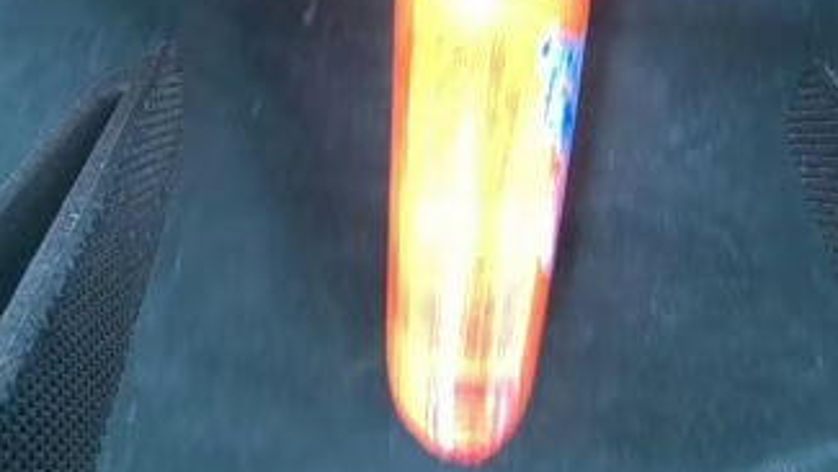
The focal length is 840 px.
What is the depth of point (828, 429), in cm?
18.1
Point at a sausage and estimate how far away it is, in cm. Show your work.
Pixel: (496, 42)
Opposite edges: (395, 56), (580, 60)
Apparent size = √((580 − 395)² + (60 − 56)²) = 185 px
Actual size ≈ 2.7 cm
Depth = focal length × actual size / apparent size = 840 × 2.7 / 185 = 12.3 cm
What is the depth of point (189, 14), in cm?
13.7
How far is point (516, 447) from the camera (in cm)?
18.3
